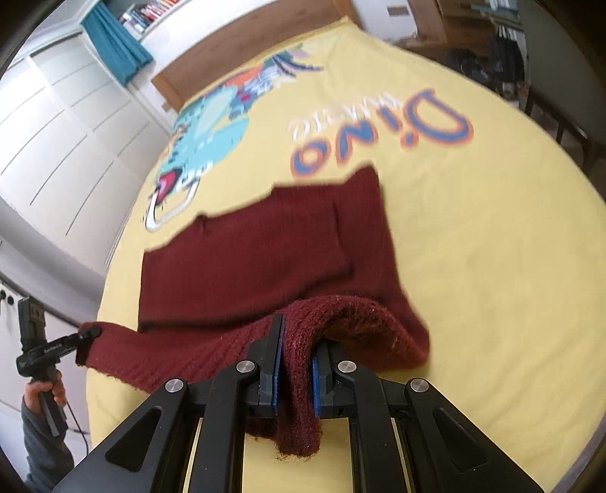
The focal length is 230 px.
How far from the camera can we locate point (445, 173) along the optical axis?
0.26m

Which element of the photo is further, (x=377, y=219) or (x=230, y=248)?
(x=230, y=248)

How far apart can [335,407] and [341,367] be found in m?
0.02

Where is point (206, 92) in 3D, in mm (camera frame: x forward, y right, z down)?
(1183, -612, -1107)

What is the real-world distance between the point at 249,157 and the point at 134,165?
135.9cm

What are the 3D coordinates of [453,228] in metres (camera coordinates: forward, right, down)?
(0.229, 0.180, -0.036)

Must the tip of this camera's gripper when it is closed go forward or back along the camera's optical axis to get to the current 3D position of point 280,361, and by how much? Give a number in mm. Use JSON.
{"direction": "back", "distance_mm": 49}

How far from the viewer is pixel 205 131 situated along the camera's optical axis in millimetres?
875

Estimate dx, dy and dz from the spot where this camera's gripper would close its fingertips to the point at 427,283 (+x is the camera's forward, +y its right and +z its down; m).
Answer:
(0.090, 0.133, -0.011)

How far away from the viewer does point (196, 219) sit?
431mm

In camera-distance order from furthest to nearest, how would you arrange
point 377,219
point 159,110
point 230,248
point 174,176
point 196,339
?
point 159,110 → point 174,176 → point 230,248 → point 196,339 → point 377,219

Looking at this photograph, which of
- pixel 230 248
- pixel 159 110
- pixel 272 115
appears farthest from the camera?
pixel 159 110

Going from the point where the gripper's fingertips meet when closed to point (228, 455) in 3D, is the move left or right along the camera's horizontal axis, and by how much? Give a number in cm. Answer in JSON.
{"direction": "left", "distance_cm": 1.8}

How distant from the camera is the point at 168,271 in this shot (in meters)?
0.39

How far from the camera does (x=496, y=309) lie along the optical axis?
170 millimetres

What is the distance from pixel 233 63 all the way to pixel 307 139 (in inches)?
54.44

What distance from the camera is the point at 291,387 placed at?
8.0 centimetres

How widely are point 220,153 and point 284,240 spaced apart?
47.9 centimetres

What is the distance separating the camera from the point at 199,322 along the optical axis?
30.1 centimetres

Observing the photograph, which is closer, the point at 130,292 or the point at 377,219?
the point at 377,219

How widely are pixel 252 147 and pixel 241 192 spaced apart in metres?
0.18

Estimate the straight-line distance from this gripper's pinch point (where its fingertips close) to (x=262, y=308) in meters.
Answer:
0.15

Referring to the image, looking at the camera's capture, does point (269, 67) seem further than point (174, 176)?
Yes

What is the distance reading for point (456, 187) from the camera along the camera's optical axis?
0.25 m

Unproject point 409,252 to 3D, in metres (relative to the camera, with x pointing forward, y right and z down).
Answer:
(0.243, 0.124, -0.008)

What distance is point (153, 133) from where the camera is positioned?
1447 millimetres

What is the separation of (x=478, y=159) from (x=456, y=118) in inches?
5.22
